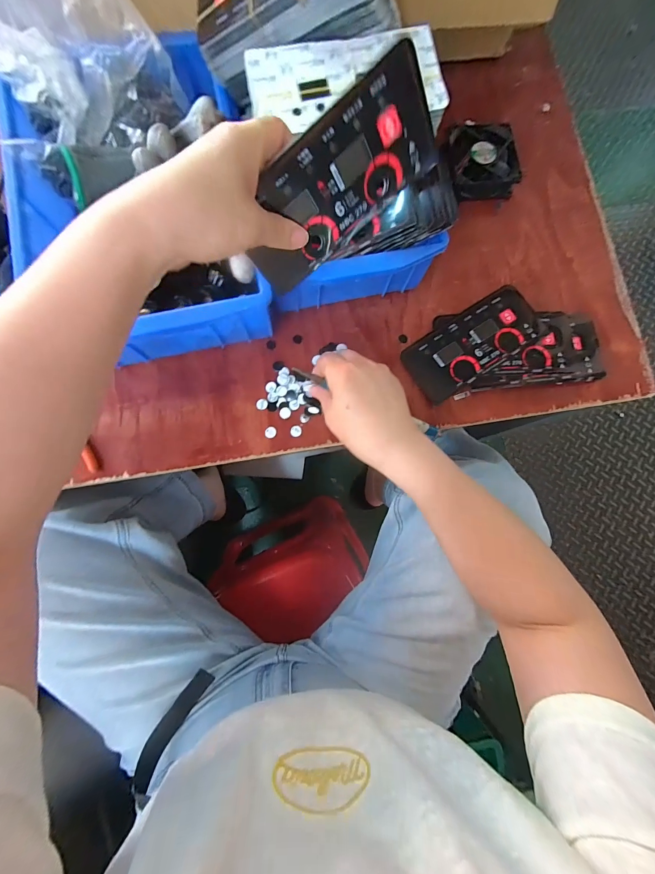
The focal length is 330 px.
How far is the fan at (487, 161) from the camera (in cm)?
39.7
